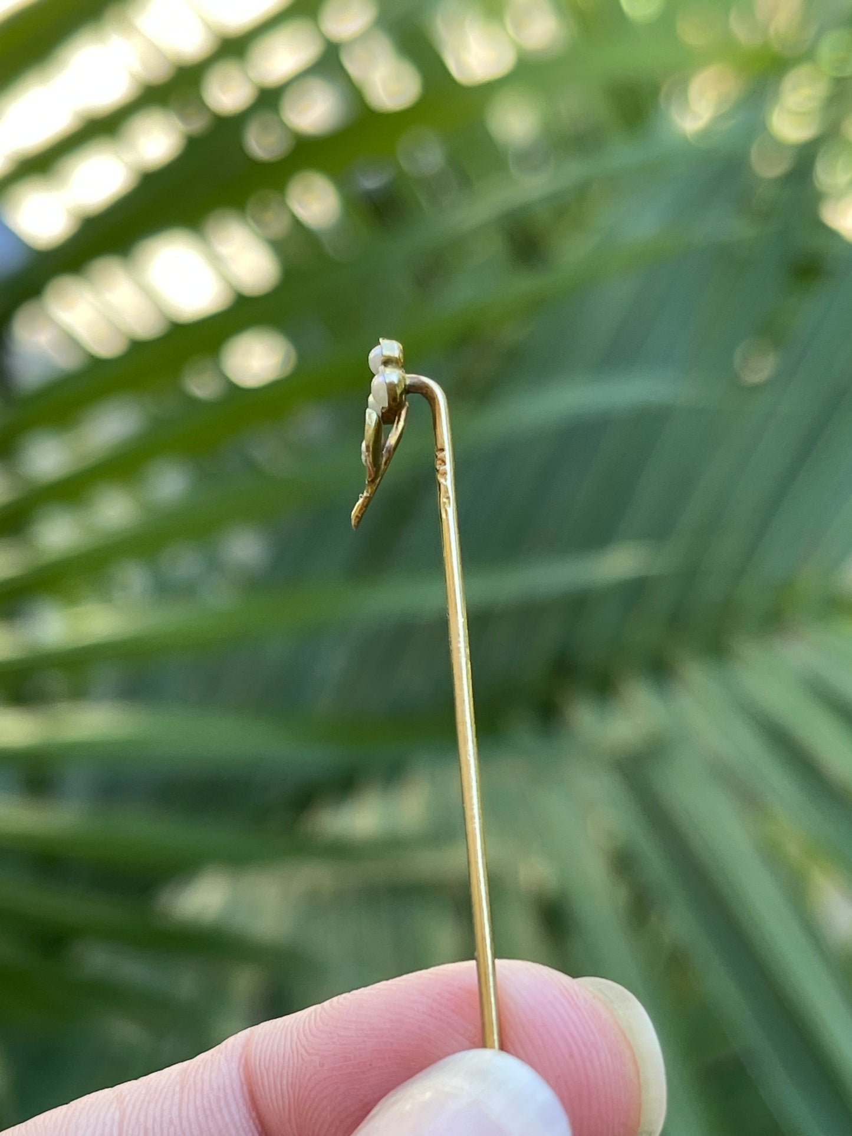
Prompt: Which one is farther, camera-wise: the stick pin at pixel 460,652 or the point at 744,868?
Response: the point at 744,868

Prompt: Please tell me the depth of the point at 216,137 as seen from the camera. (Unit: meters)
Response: approx. 0.145 meters

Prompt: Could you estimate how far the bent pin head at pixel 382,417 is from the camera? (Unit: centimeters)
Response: approx. 9.8 centimeters

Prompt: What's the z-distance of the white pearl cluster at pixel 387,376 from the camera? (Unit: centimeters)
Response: approx. 9.7 centimeters

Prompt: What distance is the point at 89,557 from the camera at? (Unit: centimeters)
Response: approx. 14.3 centimeters

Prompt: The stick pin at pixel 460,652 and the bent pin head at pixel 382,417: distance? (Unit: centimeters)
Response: approx. 1.6 centimeters

